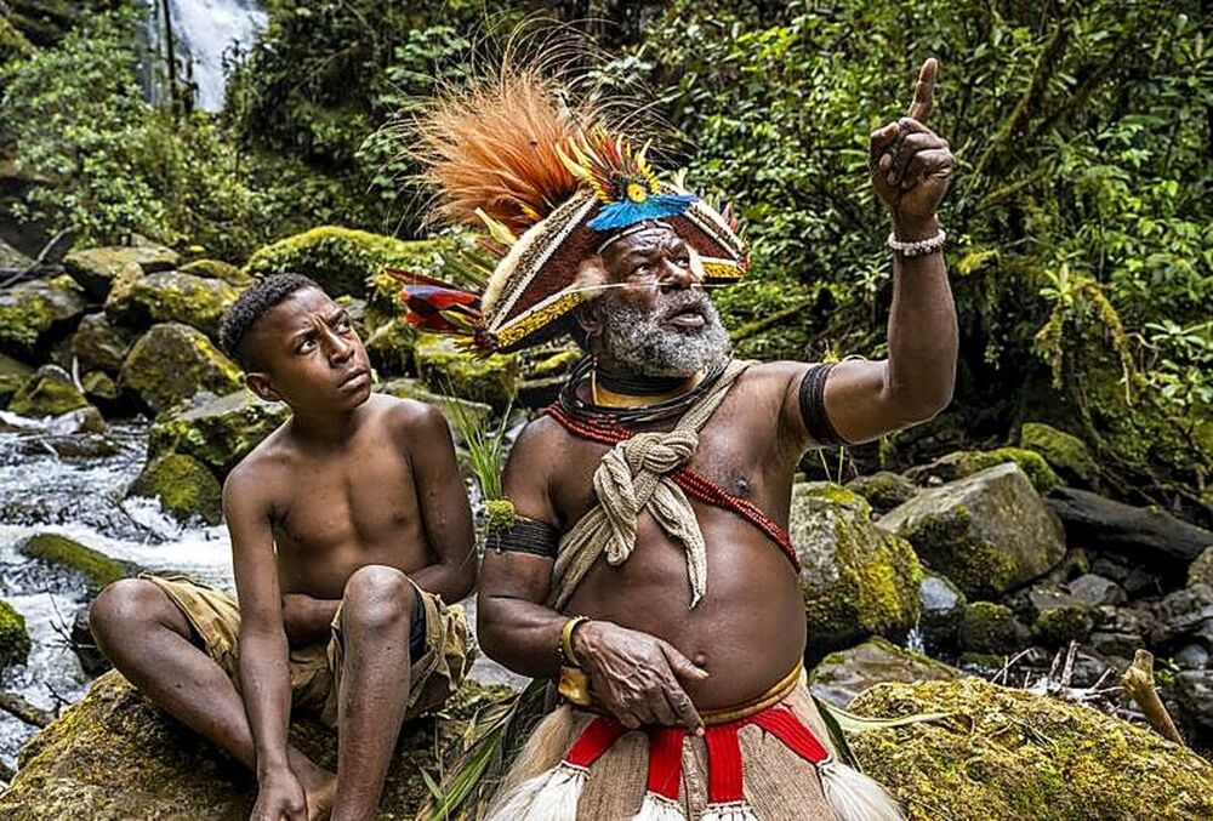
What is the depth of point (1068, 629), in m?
6.340
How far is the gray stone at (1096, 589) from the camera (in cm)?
682.8
